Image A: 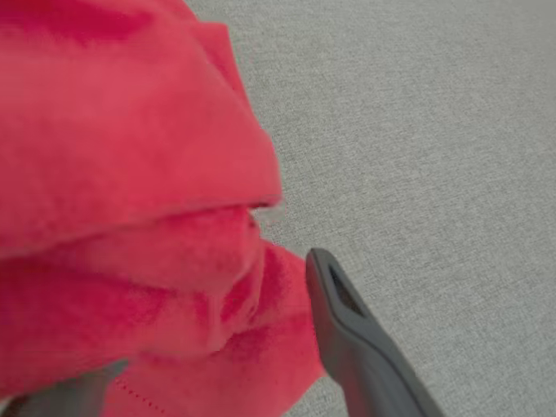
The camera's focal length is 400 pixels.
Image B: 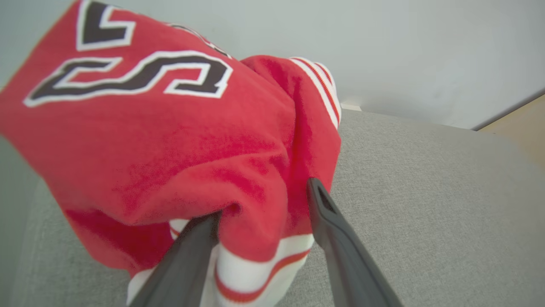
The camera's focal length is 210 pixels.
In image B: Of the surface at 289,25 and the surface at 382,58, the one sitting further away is the surface at 382,58.
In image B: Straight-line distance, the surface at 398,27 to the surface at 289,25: 0.199 meters.
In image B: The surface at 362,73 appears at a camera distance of 0.451 meters.
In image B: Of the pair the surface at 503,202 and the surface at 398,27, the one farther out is the surface at 398,27.
